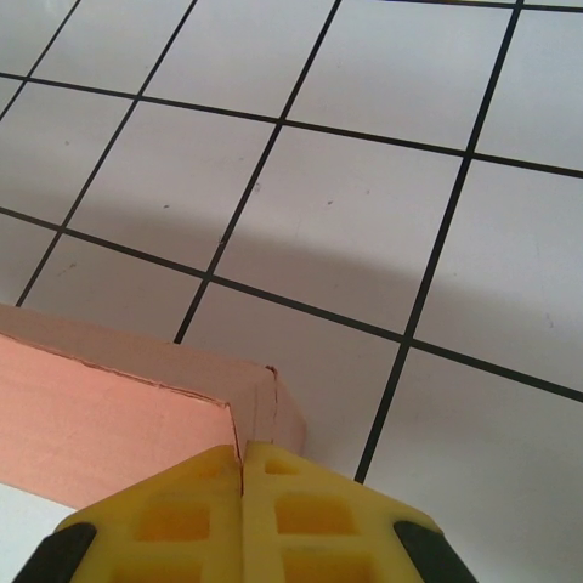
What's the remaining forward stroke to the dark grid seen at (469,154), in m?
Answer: 0.171m ahead.
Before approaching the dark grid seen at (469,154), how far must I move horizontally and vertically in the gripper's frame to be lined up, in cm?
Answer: Move 11.4cm to the right and 3.1cm up.
